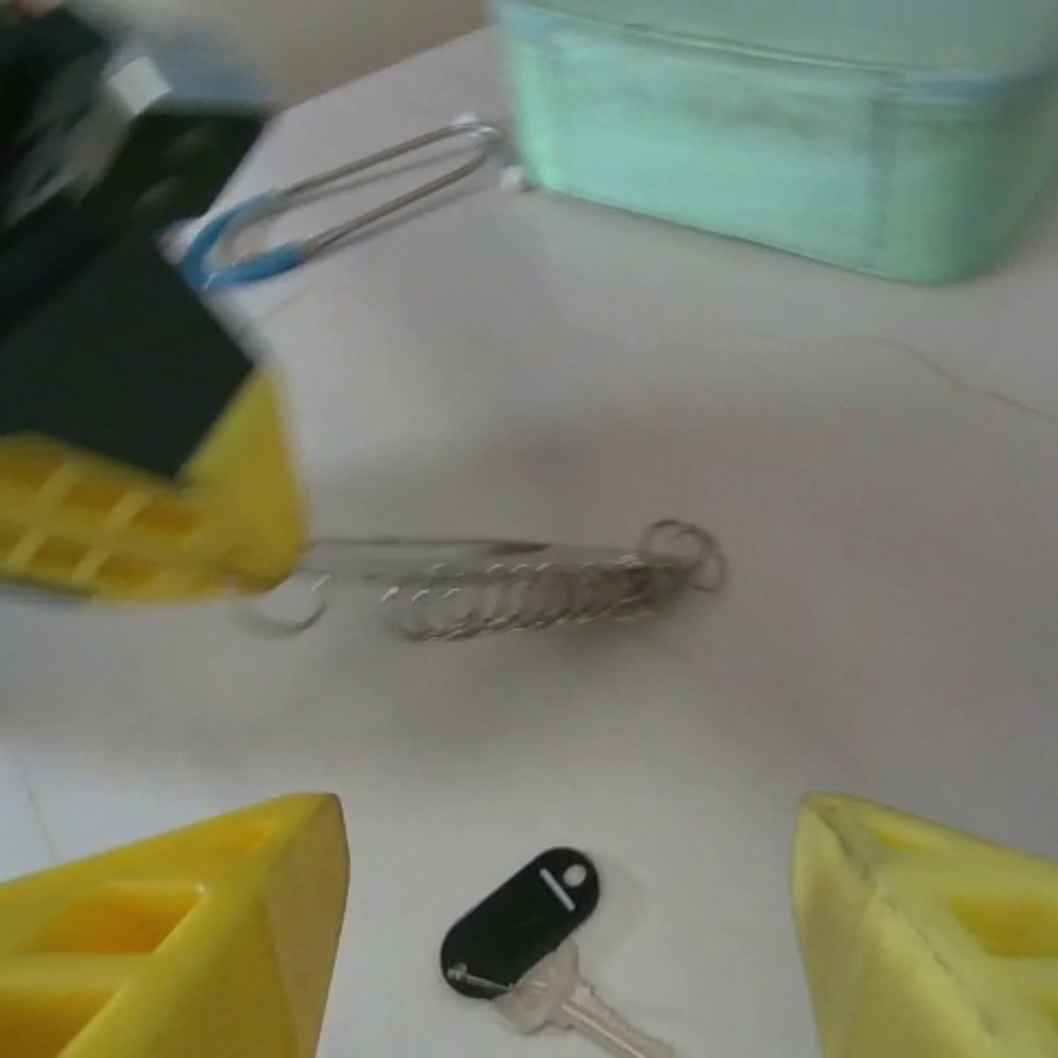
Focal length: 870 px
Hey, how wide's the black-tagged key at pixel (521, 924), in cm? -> 2.1 centimetres
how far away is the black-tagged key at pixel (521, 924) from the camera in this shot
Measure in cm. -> 23.0 centimetres
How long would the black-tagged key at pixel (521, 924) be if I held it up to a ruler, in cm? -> 4.8 centimetres
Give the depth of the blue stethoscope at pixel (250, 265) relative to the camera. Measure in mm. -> 438 millimetres
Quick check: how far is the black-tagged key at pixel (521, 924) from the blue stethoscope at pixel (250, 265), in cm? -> 34.9 centimetres
